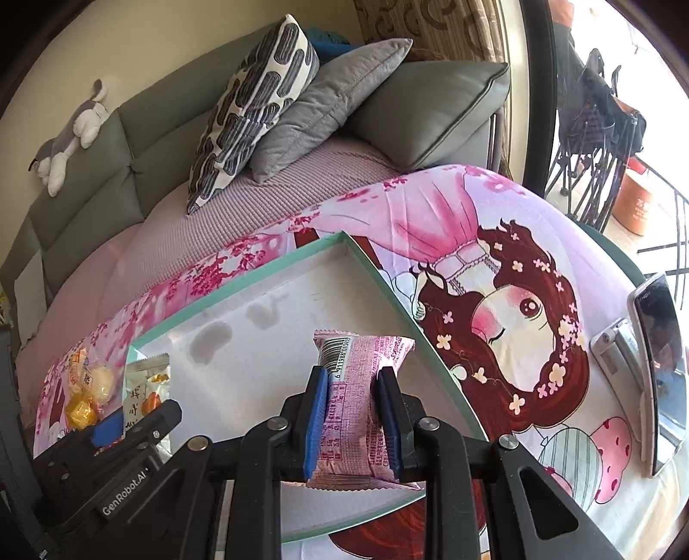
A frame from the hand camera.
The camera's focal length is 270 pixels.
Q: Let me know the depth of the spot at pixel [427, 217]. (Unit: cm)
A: Around 28.7cm.
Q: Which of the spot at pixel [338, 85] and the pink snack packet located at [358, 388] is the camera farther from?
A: The spot at pixel [338, 85].
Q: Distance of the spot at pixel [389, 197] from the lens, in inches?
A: Around 12.8in.
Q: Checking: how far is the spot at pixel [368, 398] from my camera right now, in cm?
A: Around 11.2cm.
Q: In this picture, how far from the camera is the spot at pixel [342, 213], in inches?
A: Around 12.7in.
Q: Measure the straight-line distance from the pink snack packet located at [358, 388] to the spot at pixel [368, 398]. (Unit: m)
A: Around 0.007m.
